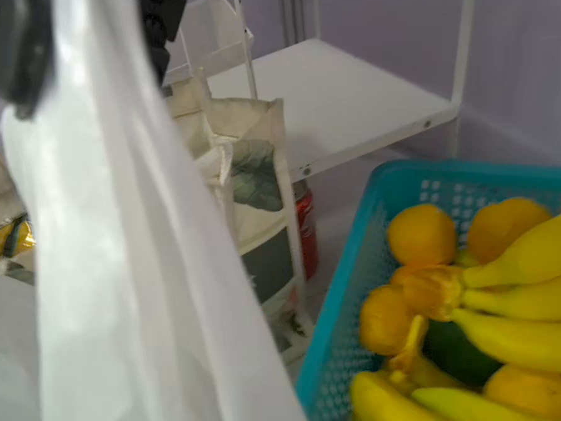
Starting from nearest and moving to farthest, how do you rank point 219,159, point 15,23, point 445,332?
point 15,23 → point 219,159 → point 445,332

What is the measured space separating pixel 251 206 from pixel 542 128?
1.227 ft

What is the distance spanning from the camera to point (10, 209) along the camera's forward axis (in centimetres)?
33.2

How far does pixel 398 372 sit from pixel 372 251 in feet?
0.388

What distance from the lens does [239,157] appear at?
0.298 metres

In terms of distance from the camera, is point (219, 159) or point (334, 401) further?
point (334, 401)

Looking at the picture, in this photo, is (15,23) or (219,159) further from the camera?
(219,159)

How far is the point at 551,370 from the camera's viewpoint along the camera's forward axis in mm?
288

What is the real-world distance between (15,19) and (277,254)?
33.3 centimetres

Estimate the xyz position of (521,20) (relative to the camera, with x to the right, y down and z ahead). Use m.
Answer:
(0.252, -0.191, 0.498)

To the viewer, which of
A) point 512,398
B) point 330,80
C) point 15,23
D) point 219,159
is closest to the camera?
point 15,23

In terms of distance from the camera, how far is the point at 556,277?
308 mm

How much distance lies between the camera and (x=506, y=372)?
322 millimetres

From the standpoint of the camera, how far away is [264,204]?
347 millimetres

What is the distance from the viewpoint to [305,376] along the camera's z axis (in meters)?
0.306

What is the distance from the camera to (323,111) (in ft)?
1.547

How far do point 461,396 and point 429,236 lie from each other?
16.6cm

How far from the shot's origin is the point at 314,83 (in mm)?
531

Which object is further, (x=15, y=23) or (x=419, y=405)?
(x=419, y=405)

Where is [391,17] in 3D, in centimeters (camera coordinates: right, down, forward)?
(15.3, -26.2, 64.2)

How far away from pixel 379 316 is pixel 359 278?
40 millimetres

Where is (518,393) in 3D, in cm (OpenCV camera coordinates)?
(15.3, 11.4, 30.9)

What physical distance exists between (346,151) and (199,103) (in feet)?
0.473
